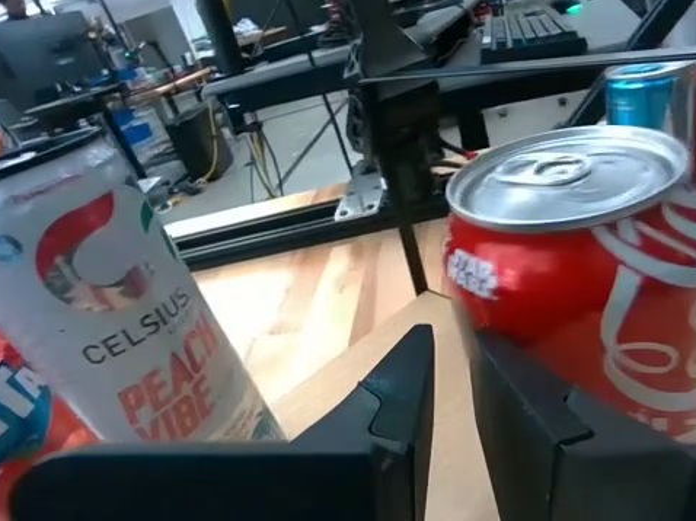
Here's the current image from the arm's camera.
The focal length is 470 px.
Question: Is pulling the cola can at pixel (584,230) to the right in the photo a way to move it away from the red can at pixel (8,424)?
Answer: Yes

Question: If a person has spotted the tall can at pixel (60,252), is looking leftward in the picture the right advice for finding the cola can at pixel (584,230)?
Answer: No

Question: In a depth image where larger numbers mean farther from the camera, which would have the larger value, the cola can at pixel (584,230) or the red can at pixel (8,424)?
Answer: The red can

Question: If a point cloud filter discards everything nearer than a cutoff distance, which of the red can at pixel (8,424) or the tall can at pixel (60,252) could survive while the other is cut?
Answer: The red can

